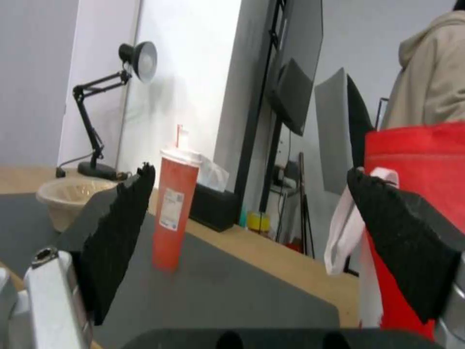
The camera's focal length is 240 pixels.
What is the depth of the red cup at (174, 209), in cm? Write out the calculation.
Real size: about 6.5 cm
Edges: (157, 207), (189, 211)
Size in pixels = sqrt((189 - 157)^2 + (211 - 207)^2) = 32 px
Distance from the camera = focal length * real size / size in pixels = 240 * 6.5 / 32 = 48.8 cm
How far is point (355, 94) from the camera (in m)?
1.635
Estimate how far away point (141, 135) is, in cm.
114.8
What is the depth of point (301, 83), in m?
1.276
